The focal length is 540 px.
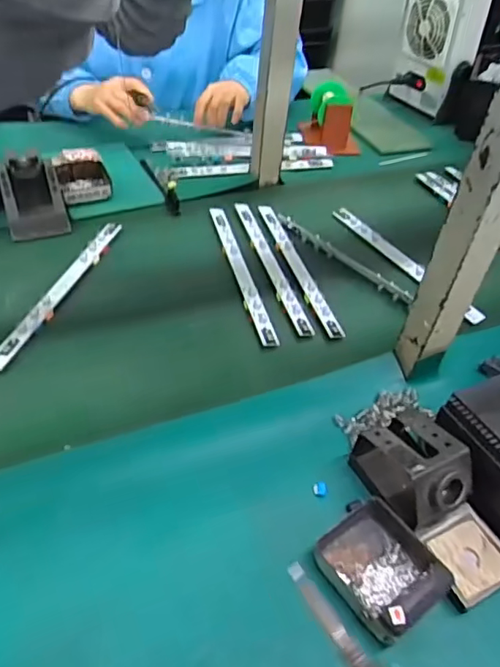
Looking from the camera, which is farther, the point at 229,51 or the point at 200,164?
the point at 229,51

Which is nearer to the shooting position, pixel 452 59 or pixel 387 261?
pixel 387 261

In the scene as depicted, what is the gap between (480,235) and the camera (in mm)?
475

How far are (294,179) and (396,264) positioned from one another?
10.03 inches

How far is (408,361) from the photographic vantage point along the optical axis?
1.988 ft

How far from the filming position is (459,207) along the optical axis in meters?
0.480

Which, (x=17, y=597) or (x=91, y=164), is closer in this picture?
(x=17, y=597)

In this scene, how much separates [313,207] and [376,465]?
475 mm

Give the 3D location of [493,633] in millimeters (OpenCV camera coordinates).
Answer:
(196, 242, 439)

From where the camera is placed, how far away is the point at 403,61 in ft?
3.777

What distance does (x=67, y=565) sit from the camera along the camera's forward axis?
1.525ft

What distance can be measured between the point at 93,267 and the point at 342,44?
1.667 meters

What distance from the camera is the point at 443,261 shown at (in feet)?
1.696

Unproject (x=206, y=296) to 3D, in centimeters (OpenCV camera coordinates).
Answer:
(-5.7, -4.9, 71.0)

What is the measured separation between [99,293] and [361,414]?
359 mm

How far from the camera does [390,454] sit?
48.1cm

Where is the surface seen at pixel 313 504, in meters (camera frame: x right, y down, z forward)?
(0.060, 0.159, 0.508)

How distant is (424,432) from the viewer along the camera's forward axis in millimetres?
505

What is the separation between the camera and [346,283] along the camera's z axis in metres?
0.755

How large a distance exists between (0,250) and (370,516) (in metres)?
0.575

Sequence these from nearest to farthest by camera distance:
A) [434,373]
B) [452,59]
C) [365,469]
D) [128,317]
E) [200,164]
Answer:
[365,469], [434,373], [128,317], [200,164], [452,59]

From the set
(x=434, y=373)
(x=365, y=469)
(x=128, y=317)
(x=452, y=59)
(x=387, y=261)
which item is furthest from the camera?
(x=452, y=59)

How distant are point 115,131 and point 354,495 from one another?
2.577ft
